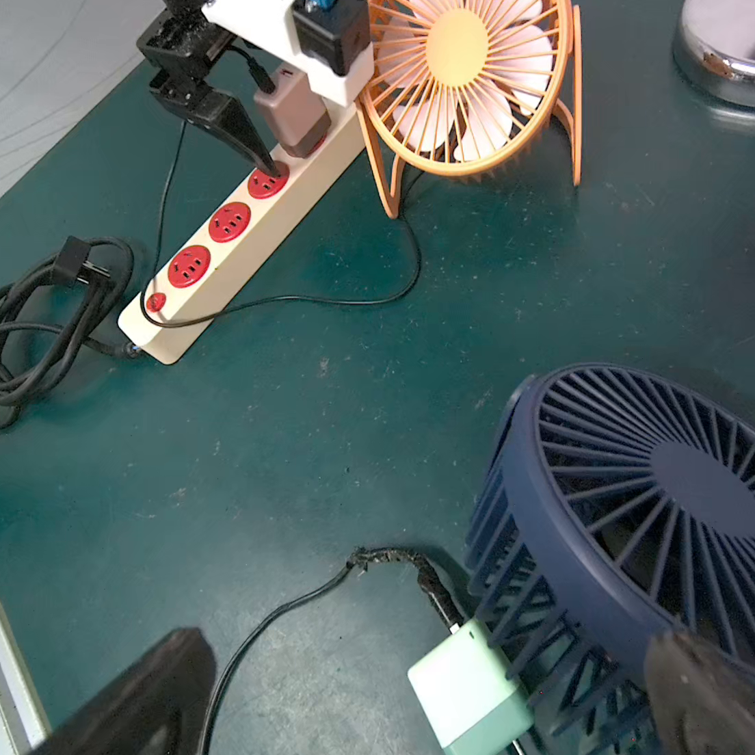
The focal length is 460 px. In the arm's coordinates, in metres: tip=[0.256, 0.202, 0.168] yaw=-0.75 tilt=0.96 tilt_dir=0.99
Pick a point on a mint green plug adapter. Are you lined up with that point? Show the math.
Mint green plug adapter: pixel (476, 703)
Spot straight below the gripper: (488, 655)
Offset right in the picture: about -0.007 m
Offset up in the picture: about -0.017 m
Picture right, in the arm's axes = (cos(yaw), sin(yaw)) = (cos(-0.75), sin(-0.75)) = (0.732, -0.682)
Picture up, in the arm's axes = (-sin(yaw), cos(yaw)) = (0.682, 0.732)
Move = offset right * picture right + offset up * picture up = -0.007 * (0.732, -0.682) + (-0.017) * (0.682, 0.732) = (-0.017, -0.008) m
Target = tip + move = (0.256, 0.202) + (-0.017, -0.008) = (0.239, 0.194) m
Length of the move = sqrt((-0.017)^2 + (-0.008)^2) = 0.019 m
Lined up (within 0.02 m)? 0.019 < 0.02, so yes
